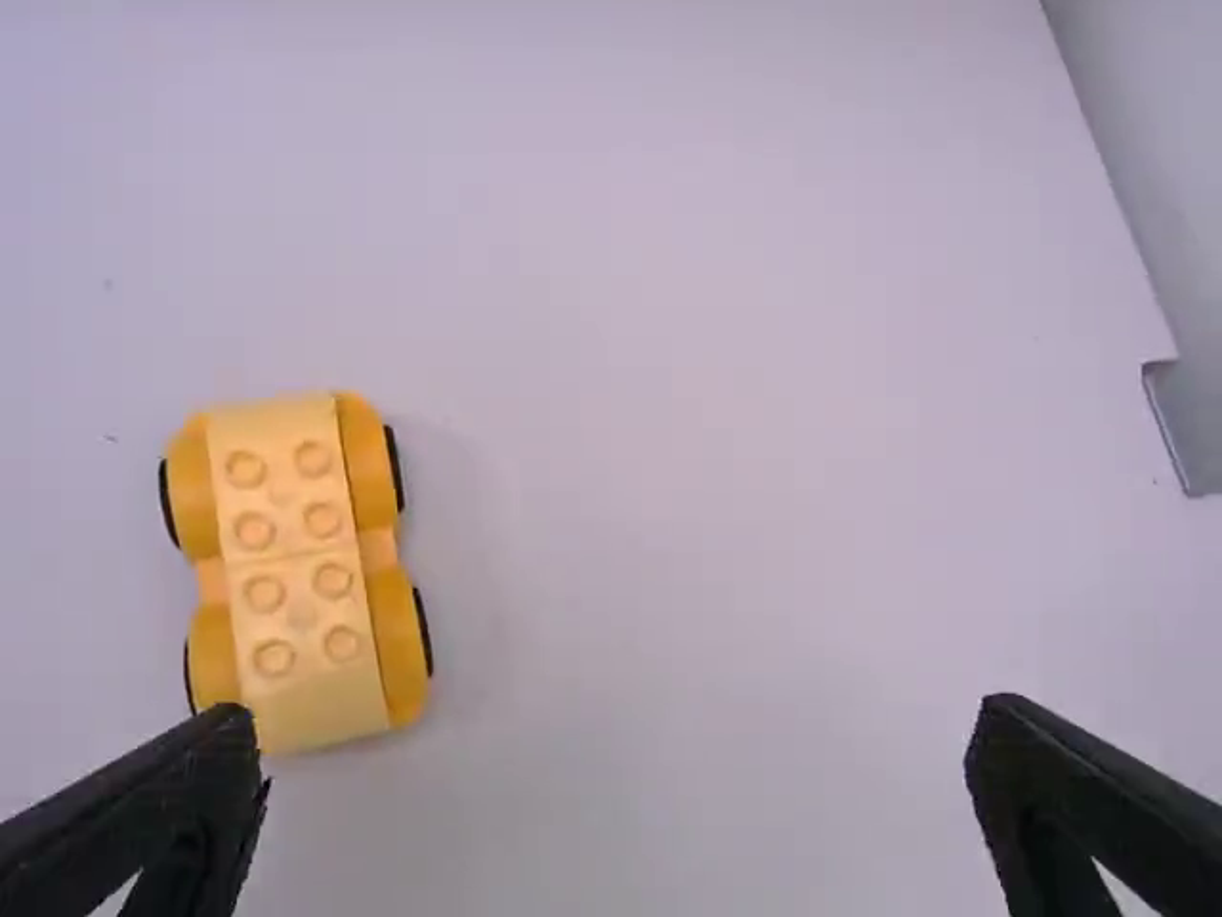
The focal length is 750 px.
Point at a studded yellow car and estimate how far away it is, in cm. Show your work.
Position in the image: (281, 491)
Endpoints: (269, 402), (320, 745)
Apparent size = sqrt((320 - 269)**2 + (745 - 402)**2) = 347 px
True size ~ 8.9 cm
Depth = focal length * true size / apparent size = 750 * 8.9 / 347 = 19.2 cm
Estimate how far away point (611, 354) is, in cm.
26.8
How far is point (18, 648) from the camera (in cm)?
19.6
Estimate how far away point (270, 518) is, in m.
0.185
